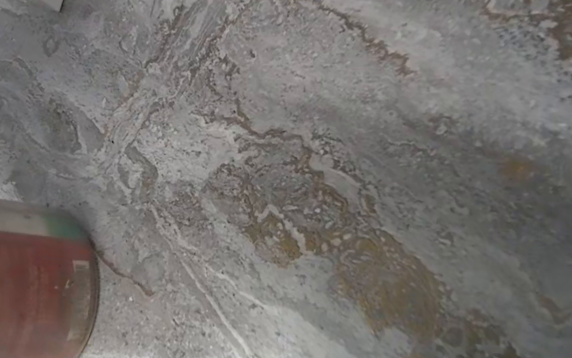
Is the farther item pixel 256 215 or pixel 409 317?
pixel 256 215

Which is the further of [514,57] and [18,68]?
[18,68]

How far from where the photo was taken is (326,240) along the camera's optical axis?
175 mm

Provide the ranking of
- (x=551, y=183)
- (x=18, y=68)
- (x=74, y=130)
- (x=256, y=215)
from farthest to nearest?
(x=18, y=68), (x=74, y=130), (x=256, y=215), (x=551, y=183)

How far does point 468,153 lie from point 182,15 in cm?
13.9

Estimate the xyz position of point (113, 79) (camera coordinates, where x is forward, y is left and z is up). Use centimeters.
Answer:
(22.7, 9.2, 4.9)

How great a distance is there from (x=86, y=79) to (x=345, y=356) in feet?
0.598

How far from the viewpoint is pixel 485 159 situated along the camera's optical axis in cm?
16.3

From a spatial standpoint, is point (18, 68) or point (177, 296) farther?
point (18, 68)

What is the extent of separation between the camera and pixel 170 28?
0.715ft

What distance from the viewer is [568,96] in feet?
0.519

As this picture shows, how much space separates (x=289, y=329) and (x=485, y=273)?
6.7 cm

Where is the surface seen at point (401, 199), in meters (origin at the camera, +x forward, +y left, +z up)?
(0.169, -0.038, -0.006)

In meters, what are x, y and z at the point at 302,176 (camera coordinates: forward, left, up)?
(0.183, -0.005, 0.001)

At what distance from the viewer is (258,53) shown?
0.651 feet

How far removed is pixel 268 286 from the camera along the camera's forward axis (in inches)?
7.09

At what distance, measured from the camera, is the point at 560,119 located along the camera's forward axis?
158mm

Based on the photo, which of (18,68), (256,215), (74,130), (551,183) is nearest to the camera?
(551,183)

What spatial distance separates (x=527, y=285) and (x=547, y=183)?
0.029m

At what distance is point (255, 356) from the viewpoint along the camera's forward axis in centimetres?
17.7

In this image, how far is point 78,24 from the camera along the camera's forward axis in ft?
0.799

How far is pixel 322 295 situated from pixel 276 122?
0.218 feet
